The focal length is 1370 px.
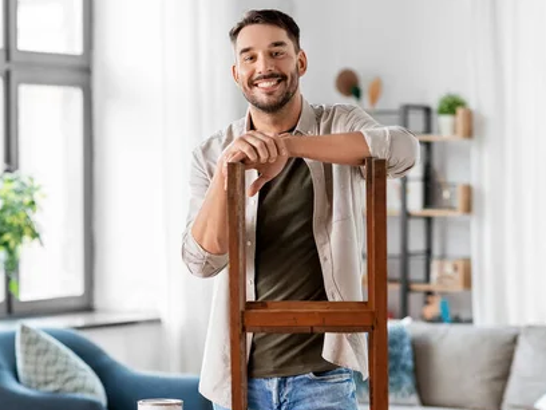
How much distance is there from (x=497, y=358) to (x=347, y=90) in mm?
1998

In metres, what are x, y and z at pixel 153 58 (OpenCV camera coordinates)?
(-0.60, -0.73, 6.81)

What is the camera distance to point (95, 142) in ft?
23.1

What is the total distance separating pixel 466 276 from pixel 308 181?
457 centimetres

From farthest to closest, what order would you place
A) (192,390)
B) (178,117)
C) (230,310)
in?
1. (178,117)
2. (192,390)
3. (230,310)

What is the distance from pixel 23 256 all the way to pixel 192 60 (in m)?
1.27

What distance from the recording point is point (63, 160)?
6.92 metres

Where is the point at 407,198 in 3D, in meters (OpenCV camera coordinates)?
(0.71, -0.03, 7.23)

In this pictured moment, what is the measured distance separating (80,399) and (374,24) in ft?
10.5

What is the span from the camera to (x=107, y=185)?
6980mm

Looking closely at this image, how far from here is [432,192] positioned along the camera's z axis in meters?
7.25

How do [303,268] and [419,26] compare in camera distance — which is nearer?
[303,268]

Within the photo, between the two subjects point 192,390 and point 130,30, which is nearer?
point 192,390

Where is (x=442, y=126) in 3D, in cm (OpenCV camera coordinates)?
(86, -40, 700)

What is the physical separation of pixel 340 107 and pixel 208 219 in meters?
0.40

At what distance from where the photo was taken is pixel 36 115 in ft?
22.1

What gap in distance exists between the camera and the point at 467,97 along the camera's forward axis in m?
7.08

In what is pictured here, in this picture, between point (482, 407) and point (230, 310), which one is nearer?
point (230, 310)

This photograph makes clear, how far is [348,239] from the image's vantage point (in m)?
2.52

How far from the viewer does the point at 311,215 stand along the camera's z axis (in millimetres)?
2568

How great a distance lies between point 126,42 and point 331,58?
4.17 feet

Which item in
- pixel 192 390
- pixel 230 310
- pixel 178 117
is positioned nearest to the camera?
pixel 230 310

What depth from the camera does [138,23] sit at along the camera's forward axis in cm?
685
